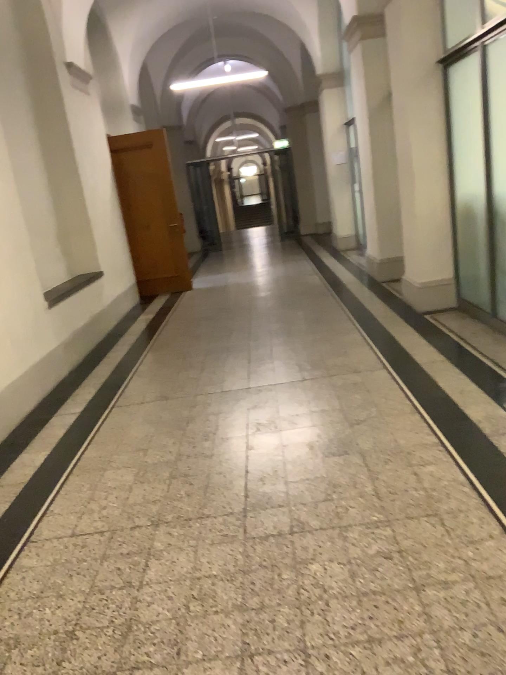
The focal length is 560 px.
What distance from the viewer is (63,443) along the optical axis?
11.9 ft

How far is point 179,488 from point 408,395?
5.20ft

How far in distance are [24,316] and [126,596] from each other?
2.89 meters

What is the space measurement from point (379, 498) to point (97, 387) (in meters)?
2.84

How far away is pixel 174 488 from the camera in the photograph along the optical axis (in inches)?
112

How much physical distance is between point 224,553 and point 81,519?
806mm

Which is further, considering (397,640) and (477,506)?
(477,506)

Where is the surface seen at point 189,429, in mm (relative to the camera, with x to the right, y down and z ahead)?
(-402, 589, 3525)

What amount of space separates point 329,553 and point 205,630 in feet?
1.82

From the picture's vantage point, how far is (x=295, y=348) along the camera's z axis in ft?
15.9

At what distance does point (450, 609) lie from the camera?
1828 millimetres

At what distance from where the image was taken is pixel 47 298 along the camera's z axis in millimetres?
4973

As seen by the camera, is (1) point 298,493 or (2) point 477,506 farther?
(1) point 298,493

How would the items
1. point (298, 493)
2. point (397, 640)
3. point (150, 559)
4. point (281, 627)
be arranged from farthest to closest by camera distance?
point (298, 493)
point (150, 559)
point (281, 627)
point (397, 640)

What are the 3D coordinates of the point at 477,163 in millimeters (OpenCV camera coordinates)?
(1746, -1346, 4414)

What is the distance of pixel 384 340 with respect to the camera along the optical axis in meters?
4.72

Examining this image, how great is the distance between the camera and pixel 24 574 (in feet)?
7.67

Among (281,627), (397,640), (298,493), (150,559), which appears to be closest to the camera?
(397,640)

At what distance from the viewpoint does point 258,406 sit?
3738 millimetres

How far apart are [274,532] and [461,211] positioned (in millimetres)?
3607

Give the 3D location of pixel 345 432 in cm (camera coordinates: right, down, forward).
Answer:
(51, 55, 317)

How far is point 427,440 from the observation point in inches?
116
